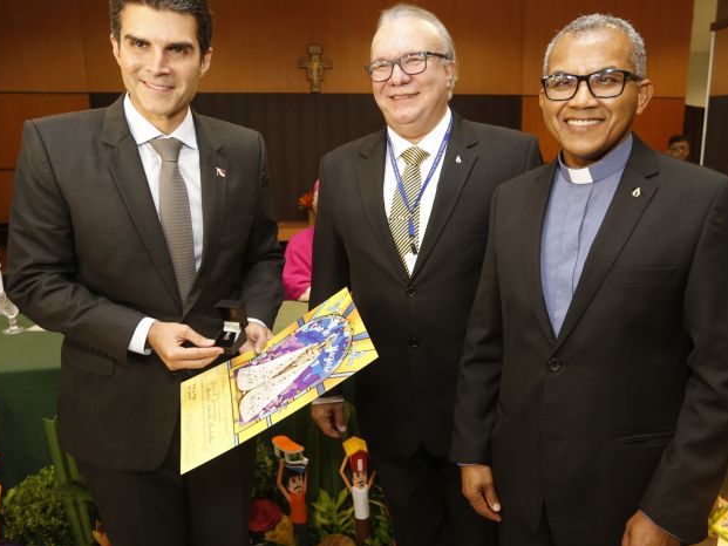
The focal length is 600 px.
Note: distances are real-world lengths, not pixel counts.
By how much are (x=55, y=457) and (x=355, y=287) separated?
1232 millimetres

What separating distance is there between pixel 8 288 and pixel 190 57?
666 mm

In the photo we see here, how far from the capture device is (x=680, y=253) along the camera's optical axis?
1.12 metres

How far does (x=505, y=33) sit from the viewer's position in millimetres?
7099

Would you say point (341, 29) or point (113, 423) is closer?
point (113, 423)

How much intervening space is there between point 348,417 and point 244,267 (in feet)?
2.79

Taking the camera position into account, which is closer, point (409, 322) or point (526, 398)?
point (526, 398)

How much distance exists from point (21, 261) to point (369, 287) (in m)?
0.84

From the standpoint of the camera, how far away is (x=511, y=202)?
1.39 meters

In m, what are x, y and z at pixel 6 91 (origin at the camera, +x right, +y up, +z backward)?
(-3.76, 1.91, -6.47)

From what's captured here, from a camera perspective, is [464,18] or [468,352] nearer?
[468,352]

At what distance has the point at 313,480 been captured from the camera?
229cm

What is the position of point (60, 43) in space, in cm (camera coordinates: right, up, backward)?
(-319, 241, -644)

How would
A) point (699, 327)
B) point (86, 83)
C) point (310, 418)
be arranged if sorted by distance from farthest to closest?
1. point (86, 83)
2. point (310, 418)
3. point (699, 327)

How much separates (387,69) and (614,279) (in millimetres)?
847

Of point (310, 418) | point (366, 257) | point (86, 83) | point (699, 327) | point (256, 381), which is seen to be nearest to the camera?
point (699, 327)

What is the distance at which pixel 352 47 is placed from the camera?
6892 millimetres

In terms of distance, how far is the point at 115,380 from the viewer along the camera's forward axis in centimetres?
142

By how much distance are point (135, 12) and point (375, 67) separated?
62 cm

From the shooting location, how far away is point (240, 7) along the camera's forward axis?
6648 mm

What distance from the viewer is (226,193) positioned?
4.85 ft

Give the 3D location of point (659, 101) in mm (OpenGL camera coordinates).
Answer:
(3751, 2180, -7573)

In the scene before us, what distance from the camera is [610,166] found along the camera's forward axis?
1.25 m
